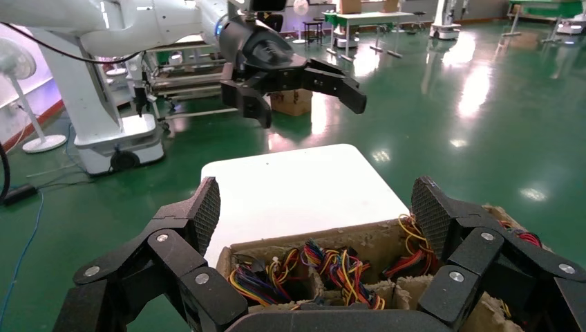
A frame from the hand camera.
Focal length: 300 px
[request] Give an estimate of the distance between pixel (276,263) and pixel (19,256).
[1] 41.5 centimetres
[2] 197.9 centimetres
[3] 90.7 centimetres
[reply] [2] 197.9 centimetres
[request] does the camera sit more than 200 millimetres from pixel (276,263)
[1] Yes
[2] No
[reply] [1] Yes
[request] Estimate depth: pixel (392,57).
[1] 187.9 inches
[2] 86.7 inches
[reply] [1] 187.9 inches
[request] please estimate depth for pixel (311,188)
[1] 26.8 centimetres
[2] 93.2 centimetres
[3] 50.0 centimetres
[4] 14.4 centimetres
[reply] [2] 93.2 centimetres
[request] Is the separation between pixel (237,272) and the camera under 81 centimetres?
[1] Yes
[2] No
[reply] [1] Yes
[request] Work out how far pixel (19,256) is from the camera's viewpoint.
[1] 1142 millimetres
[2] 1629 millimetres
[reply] [2] 1629 millimetres
